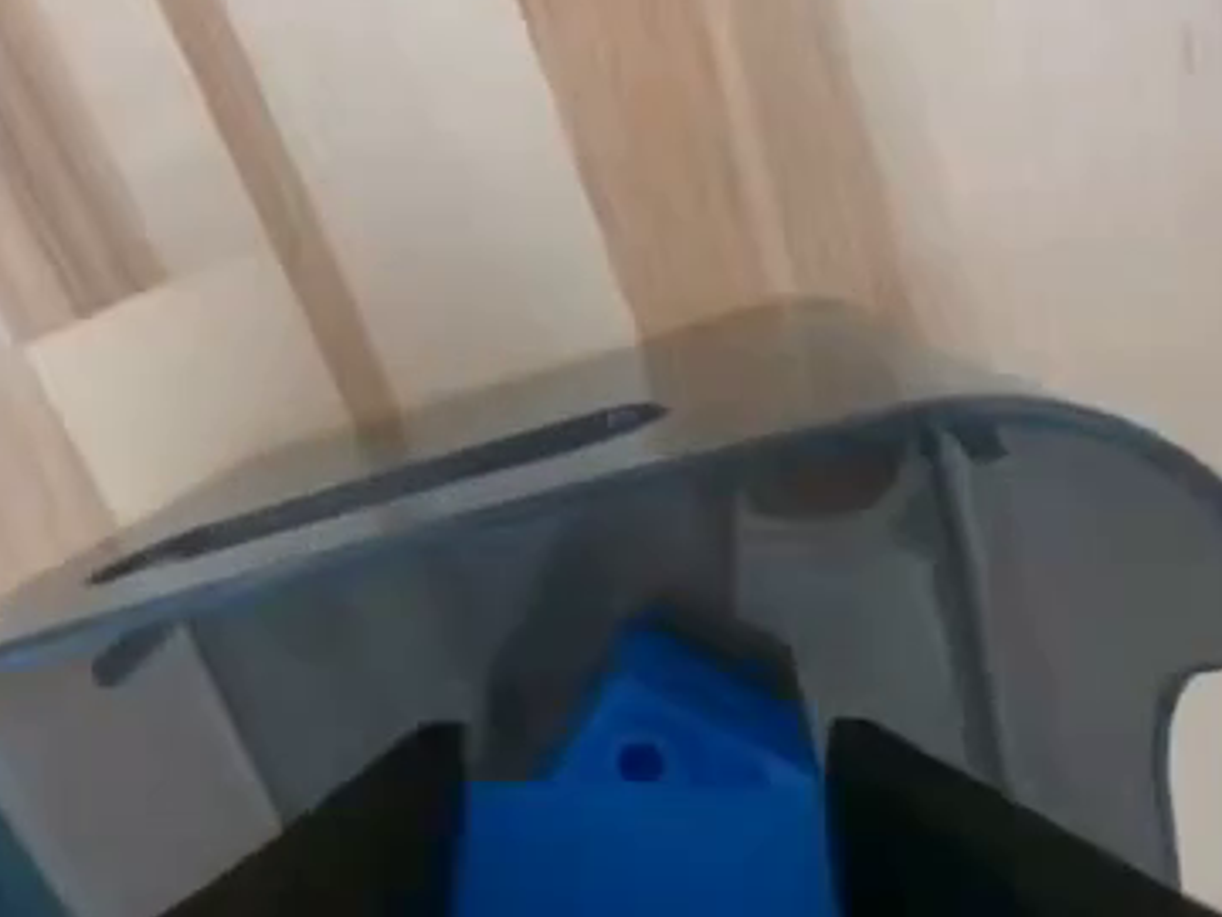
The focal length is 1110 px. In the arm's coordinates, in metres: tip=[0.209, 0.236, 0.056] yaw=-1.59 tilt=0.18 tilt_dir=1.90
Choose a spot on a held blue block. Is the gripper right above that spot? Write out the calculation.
Held blue block: at (636, 857)
Going straight down, the gripper lands at: (648, 770)
Offset right in the image ≈ 0.001 m
Offset up in the image ≈ 0.001 m
Image right, in the arm's axes = (cos(yaw), sin(yaw)) = (cos(-1.59), sin(-1.59)) = (-0.019, -1.000)
Image up, in the arm's axes = (-sin(yaw), cos(yaw)) = (1.000, -0.019)
Move = offset right * image right + offset up * image up = 0.001 * (-0.019, -1.000) + 0.001 * (1.000, -0.019) = (0.001, -0.001) m
Target = tip + move = (0.209, 0.236) + (0.001, -0.001) = (0.210, 0.235) m
Length of the move = sqrt(0.001^2 + (-0.001)^2) = 0.001 m
Lined up (within 0.02 m)? 0.001 < 0.02, so yes
